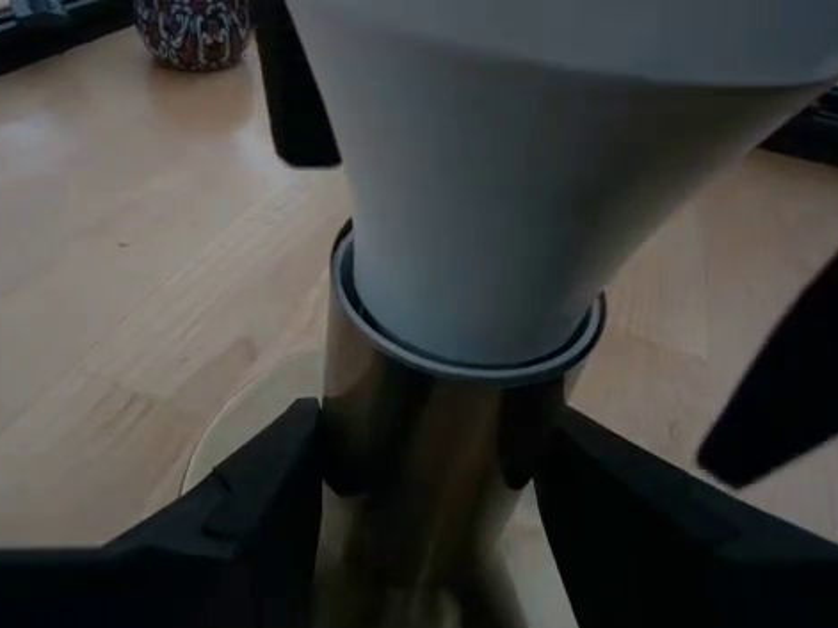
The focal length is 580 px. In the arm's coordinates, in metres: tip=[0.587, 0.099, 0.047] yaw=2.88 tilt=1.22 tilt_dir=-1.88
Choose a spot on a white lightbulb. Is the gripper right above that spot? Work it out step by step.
White lightbulb: pixel (516, 178)
Where the gripper would land: (409, 499)
Gap right in the picture ≈ -0.004 m
Gap up in the picture ≈ -0.023 m, ignoring height (the point only appears above the landing spot because of the viewpoint)
Picture right, in the arm's axes = (cos(yaw), sin(yaw)) = (cos(2.88), sin(2.88)) = (-0.966, 0.259)
Picture up, in the arm's axes = (-sin(yaw), cos(yaw)) = (-0.259, -0.966)
Move = gap right × picture right + gap up × picture up = -0.004 × (-0.966, 0.259) + (-0.023) × (-0.259, -0.966) = (0.010, 0.021) m
New position = tip + move = (0.587, 0.099) + (0.010, 0.021) = (0.597, 0.120) m
Length of the move = √(0.010² + 0.021²) = 0.023 m
Lined up (within 0.02 m)? 0.023 ≥ 0.02, so no
